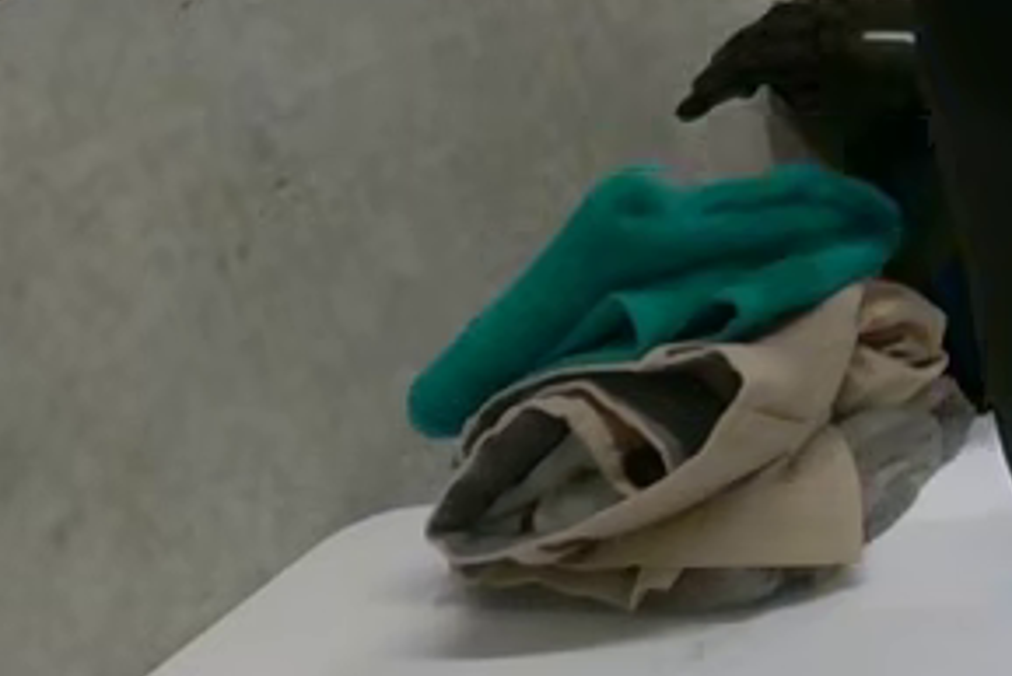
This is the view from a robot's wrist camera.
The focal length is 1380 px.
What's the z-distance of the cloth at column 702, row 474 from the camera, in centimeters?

58.5 cm

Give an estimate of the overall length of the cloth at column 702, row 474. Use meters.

0.274 m

